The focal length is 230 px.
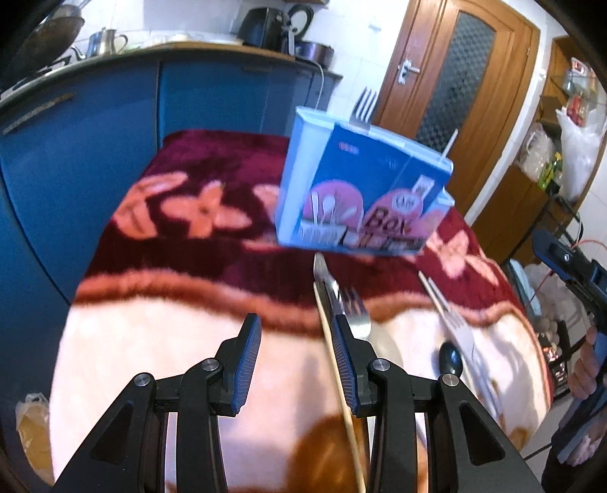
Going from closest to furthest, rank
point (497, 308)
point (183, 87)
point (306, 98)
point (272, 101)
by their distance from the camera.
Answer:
point (497, 308)
point (183, 87)
point (272, 101)
point (306, 98)

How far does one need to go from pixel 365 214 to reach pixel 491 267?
28.8 cm

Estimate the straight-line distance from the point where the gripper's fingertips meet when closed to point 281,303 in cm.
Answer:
4.5

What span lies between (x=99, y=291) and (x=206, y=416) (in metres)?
0.162

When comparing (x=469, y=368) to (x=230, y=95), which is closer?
(x=469, y=368)

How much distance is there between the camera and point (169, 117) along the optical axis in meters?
0.420

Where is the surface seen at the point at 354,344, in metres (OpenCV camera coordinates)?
(0.023, 0.035, 0.090)

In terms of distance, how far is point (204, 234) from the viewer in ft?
0.747

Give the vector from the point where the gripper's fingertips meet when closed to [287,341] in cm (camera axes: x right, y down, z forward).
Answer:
(-0.7, 2.2, 2.5)

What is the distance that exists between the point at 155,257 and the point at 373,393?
0.625 ft

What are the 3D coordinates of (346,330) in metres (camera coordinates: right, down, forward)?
(0.022, 0.032, 0.100)

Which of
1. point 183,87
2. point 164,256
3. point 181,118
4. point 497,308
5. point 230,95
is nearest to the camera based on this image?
point 164,256

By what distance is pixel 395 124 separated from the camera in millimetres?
1184

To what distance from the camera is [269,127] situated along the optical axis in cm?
86.1

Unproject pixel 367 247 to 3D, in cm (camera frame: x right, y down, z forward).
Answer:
(7.1, -1.2, 23.4)

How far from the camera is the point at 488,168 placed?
104.1 centimetres

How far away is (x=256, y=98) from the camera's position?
671mm

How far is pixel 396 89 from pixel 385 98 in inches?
3.92

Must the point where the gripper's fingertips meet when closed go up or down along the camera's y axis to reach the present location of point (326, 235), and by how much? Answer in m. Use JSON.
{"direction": "up", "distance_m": 0.057}

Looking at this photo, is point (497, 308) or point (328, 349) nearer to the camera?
point (328, 349)

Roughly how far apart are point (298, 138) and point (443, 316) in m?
0.211

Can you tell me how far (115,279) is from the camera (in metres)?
0.151

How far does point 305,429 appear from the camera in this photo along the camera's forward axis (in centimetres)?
11.6

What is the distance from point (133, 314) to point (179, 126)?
533mm

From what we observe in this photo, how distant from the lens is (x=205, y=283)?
0.171 m

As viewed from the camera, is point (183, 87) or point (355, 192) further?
point (183, 87)

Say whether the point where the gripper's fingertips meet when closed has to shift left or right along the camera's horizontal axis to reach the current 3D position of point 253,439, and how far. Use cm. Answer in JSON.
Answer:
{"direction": "left", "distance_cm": 2.6}
